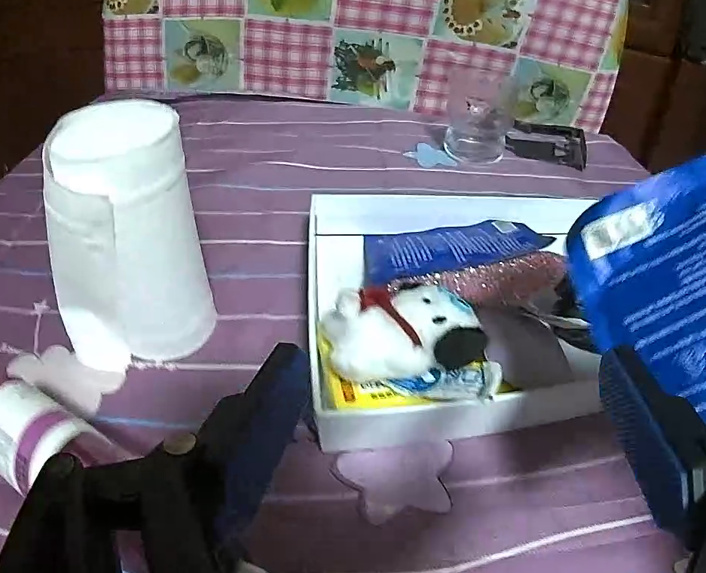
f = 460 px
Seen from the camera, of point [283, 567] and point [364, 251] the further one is point [364, 251].
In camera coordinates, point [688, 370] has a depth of 4.8 inches.
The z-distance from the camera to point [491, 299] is 10.4 inches.
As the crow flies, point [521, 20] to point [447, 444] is 20.3 inches.
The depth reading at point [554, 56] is 20.6 inches.
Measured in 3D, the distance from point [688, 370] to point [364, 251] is 10.4 inches.
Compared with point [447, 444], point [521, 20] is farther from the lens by 9.8 inches.
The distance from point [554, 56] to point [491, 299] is 17.7 inches.
